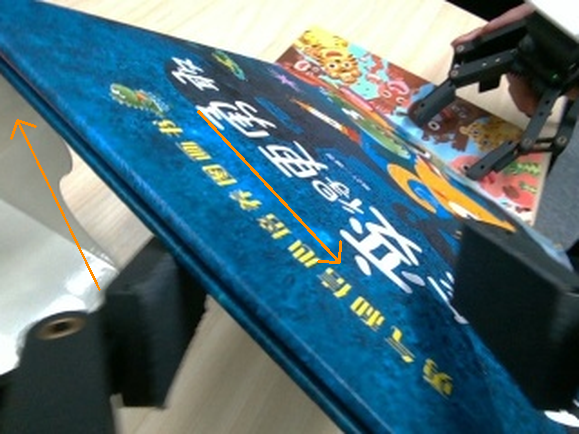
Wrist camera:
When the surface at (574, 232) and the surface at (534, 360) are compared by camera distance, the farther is the surface at (574, 232).
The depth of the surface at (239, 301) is 0.07 meters.
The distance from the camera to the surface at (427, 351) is 0.08 meters.
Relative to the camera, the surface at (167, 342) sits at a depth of 0.07 meters.
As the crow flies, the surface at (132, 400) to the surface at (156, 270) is 0.02 meters.
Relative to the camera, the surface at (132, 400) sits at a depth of 0.07 meters.
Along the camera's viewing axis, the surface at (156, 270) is 0.07 meters out.
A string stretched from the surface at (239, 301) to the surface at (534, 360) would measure 0.06 meters.
